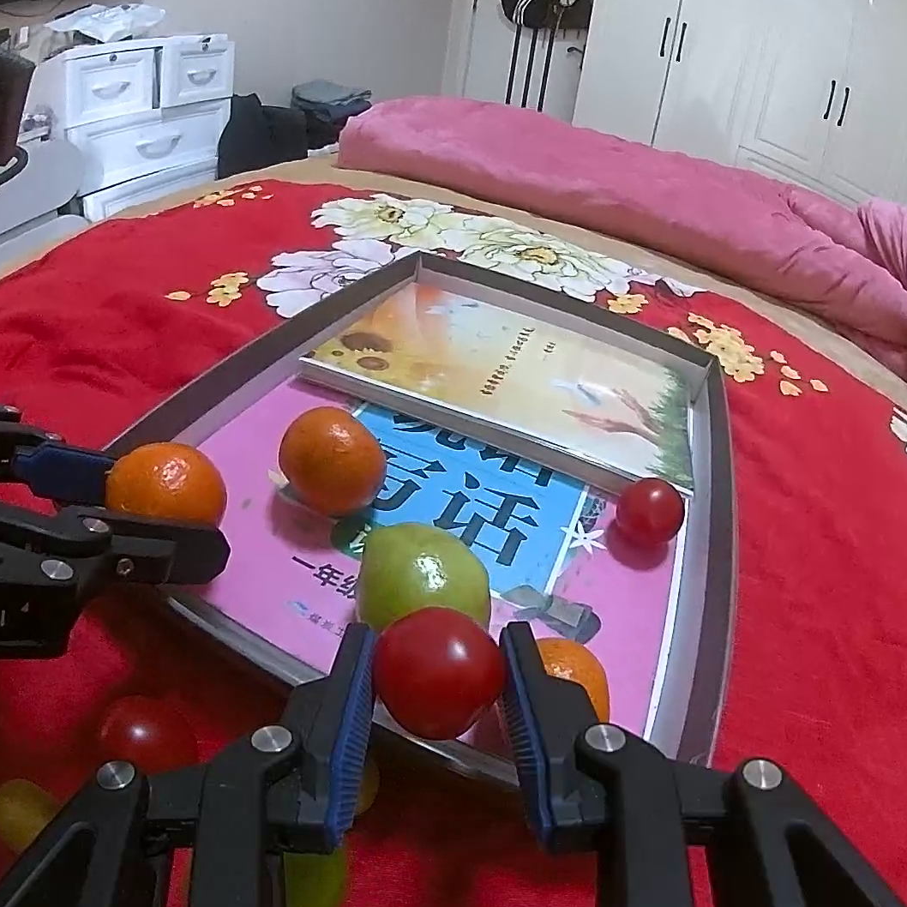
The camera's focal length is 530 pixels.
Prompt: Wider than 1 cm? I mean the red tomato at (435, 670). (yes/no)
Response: Yes.

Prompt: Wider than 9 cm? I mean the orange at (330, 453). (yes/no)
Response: No.

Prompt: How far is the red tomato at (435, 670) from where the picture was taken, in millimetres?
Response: 101

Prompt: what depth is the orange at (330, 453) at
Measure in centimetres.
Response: 17.8

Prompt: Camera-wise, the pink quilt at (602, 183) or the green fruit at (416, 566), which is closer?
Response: green fruit

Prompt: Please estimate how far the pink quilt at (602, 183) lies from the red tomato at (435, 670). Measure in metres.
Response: 0.702

